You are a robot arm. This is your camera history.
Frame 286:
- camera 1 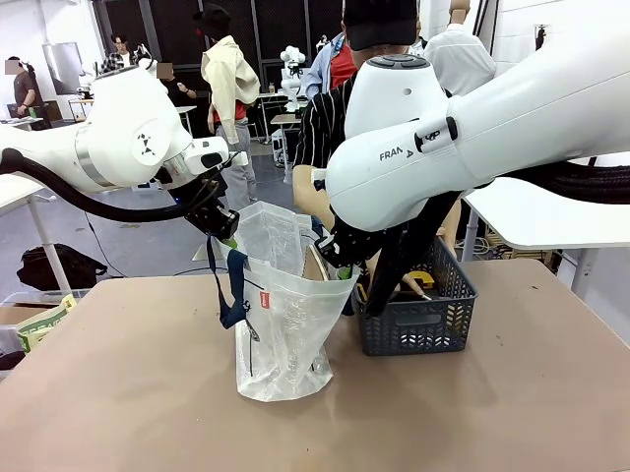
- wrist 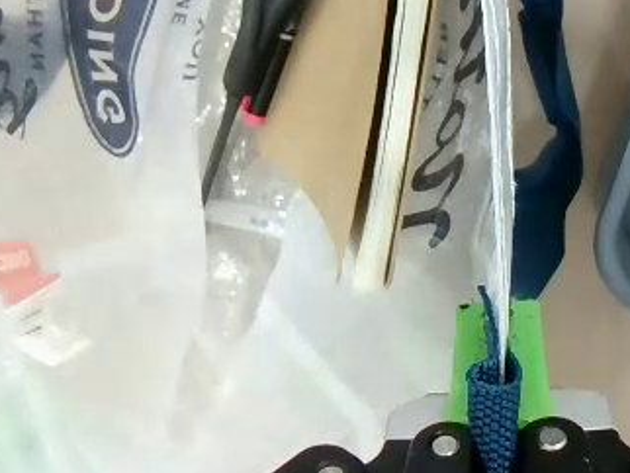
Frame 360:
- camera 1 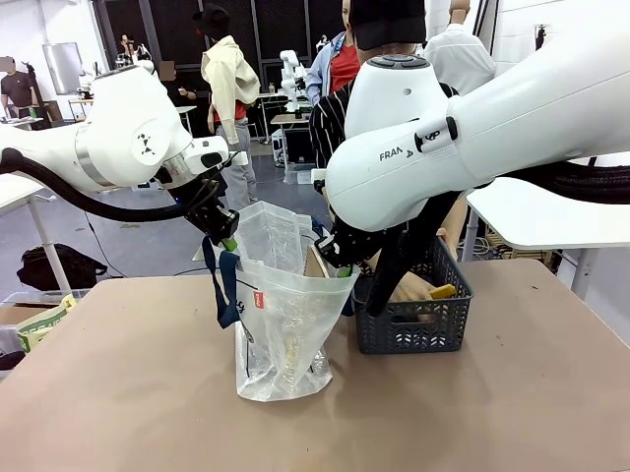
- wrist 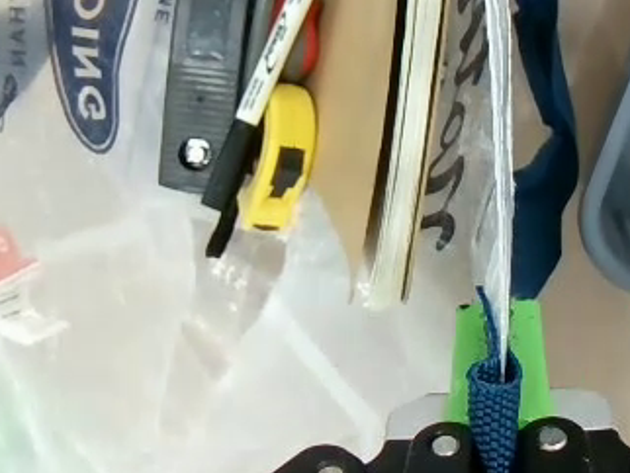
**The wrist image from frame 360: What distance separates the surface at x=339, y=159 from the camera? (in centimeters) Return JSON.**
{"estimate_cm": 28.0}

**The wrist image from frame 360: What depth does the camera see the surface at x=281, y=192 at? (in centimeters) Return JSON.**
{"estimate_cm": 30.5}

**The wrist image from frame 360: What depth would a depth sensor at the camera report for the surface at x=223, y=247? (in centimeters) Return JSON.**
{"estimate_cm": 32.9}

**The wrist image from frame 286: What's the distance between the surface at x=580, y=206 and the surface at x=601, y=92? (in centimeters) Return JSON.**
{"estimate_cm": 5.6}

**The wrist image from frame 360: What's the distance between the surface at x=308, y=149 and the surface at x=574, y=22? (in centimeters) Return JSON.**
{"estimate_cm": 14.1}

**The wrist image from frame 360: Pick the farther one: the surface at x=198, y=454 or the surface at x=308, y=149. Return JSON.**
{"estimate": "surface at x=198, y=454"}

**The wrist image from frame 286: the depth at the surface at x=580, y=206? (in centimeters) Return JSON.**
{"estimate_cm": 32.0}

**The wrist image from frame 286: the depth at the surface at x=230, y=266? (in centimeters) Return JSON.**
{"estimate_cm": 34.6}

